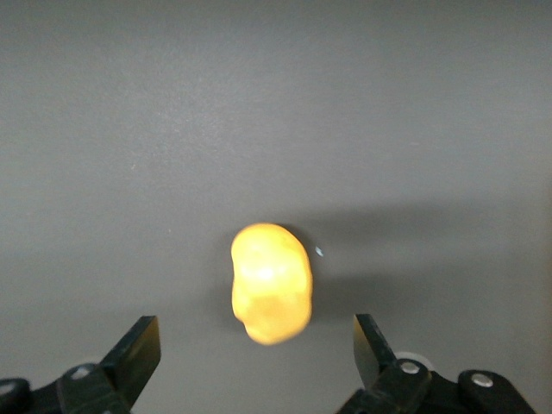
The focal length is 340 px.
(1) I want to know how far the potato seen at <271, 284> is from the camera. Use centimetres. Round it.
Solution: around 24 cm
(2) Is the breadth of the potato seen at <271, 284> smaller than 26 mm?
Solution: no
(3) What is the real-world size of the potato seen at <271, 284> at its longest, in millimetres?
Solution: around 91 mm
